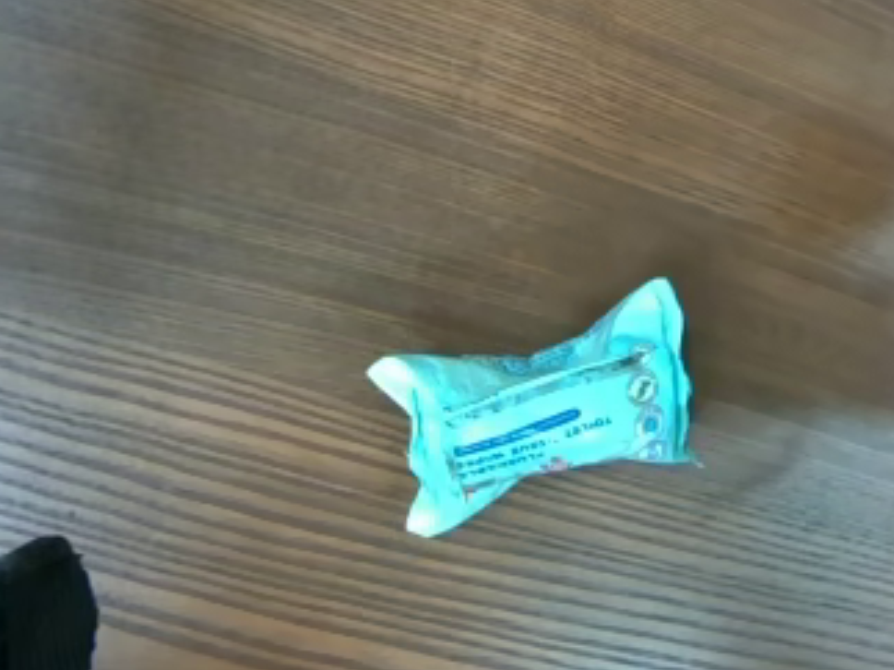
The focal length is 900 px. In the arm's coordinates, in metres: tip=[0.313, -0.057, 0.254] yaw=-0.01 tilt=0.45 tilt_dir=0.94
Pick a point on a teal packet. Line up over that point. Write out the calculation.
Teal packet: at (574, 405)
Going straight down, the gripper lands at: (356, 288)
Offset right in the picture ~ 0.076 m
Offset up in the picture ~ -0.040 m
Picture right, in the arm's axes = (cos(yaw), sin(yaw)) = (cos(-0.01), sin(-0.01)) = (1.000, -0.010)
Picture up, in the arm's axes = (-sin(yaw), cos(yaw)) = (0.010, 1.000)
Move = offset right * picture right + offset up * picture up = 0.076 * (1.000, -0.010) + (-0.040) * (0.010, 1.000) = (0.076, -0.041) m
Goal = tip + move = (0.313, -0.057) + (0.076, -0.041) = (0.389, -0.098) m
Distance to move = sqrt(0.076**2 + (-0.041)**2) = 0.086 m
Lined up before the move (within 0.02 m)? 0.086 >= 0.02, so no
